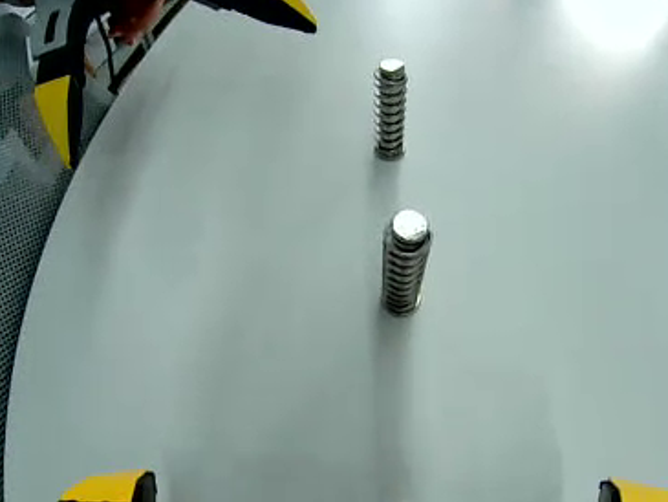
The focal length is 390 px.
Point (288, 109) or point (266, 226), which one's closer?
Point (266, 226)
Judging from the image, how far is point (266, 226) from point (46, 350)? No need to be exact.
150 mm
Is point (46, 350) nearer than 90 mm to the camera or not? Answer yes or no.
No
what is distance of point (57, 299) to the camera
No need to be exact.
191 mm
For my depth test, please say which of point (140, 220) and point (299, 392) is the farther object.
Point (140, 220)
